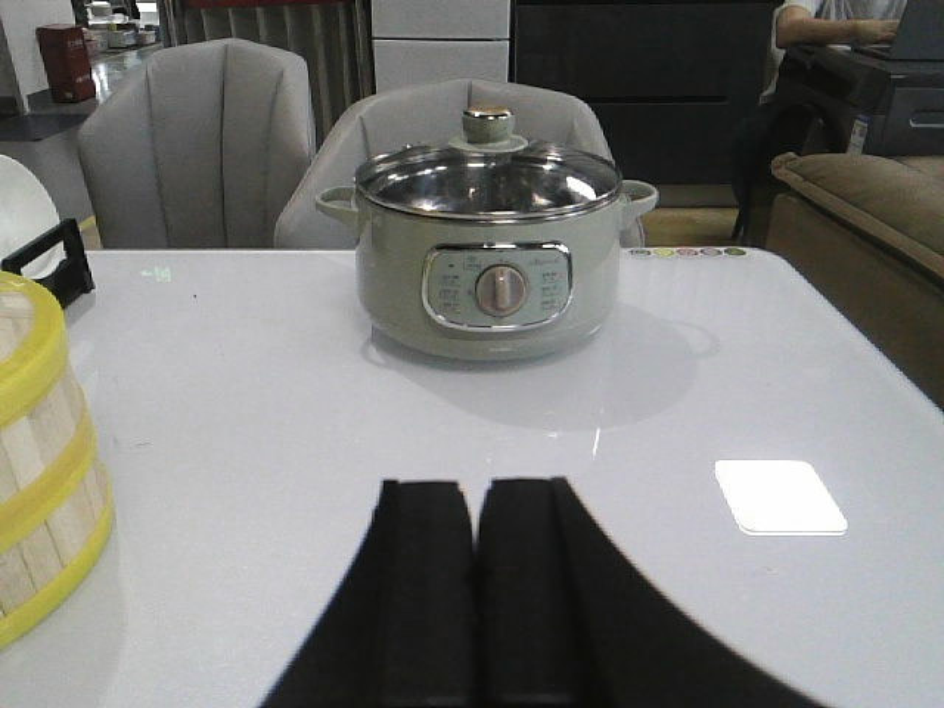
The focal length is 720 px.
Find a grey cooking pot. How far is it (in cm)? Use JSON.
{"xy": [487, 232], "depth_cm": 55.6}
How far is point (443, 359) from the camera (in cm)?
64.5
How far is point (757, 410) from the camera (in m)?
0.571
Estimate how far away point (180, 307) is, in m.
0.739
